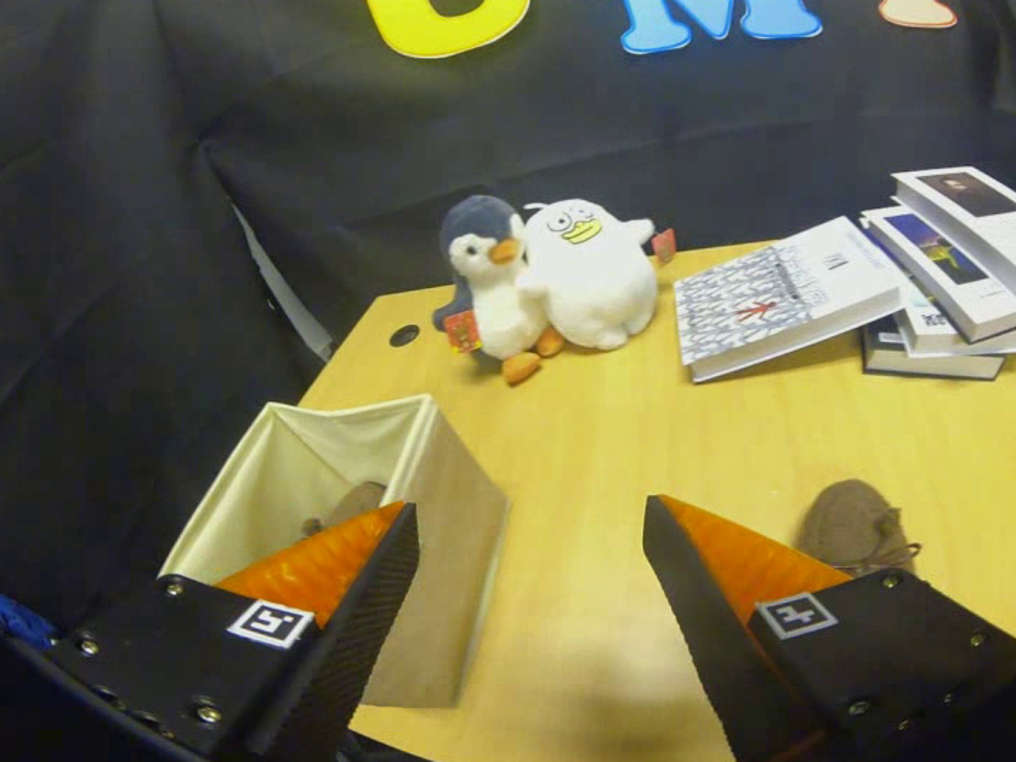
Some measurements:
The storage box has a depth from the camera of 15.4 inches.
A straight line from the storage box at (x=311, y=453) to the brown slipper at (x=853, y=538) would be 17.9 inches long.
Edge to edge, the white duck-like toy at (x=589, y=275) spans 6.0 inches.
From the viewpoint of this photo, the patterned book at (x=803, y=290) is 16.8 inches away.
